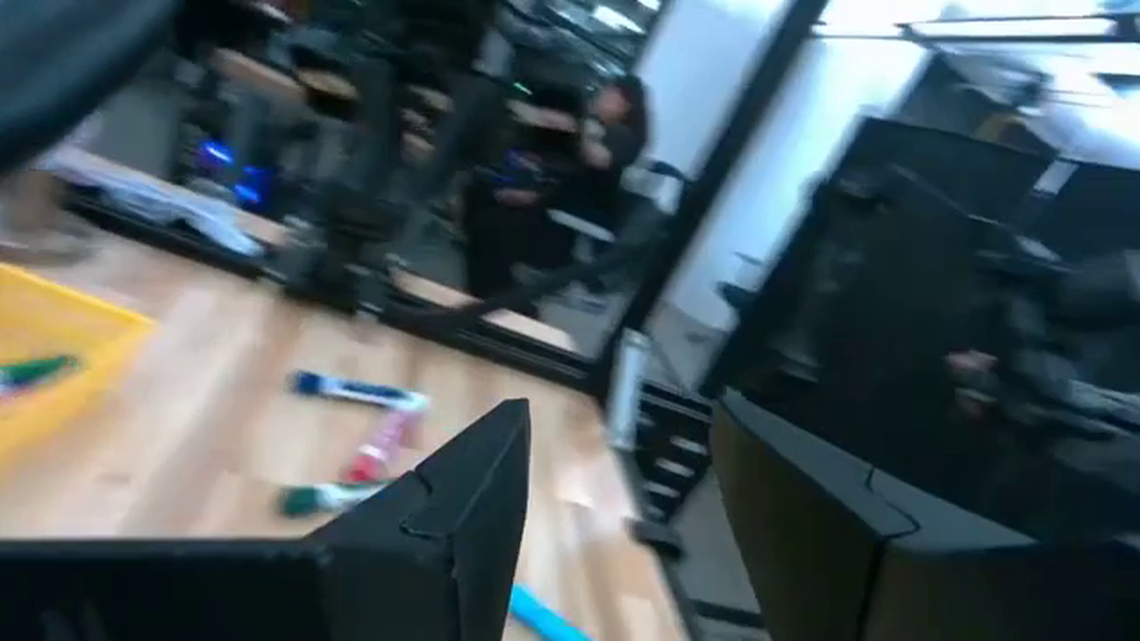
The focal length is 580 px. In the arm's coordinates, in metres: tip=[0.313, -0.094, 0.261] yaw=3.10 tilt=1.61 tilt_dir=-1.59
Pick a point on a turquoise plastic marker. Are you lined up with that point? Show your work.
Turquoise plastic marker: pixel (531, 613)
Going straight down, the gripper lands: below the image
Error right in the image ≈ 0.069 m
Error up in the image ≈ 0.221 m
Image right, in the arm's axes = (cos(yaw), sin(yaw)) = (cos(3.10), sin(3.10)) = (-0.999, 0.042)
Image up, in the arm's axes = (-sin(yaw), cos(yaw)) = (-0.042, -0.999)
Move = error right × image right + error up × image up = 0.069 × (-0.999, 0.042) + 0.221 × (-0.042, -0.999) = (-0.078, -0.218) m
Target = tip + move = (0.313, -0.094) + (-0.078, -0.218) = (0.235, -0.312) m
Length of the move = √((-0.078)² + (-0.218)²) = 0.232 m
Lined up (within 0.02 m)? 0.232 ≥ 0.02, so no
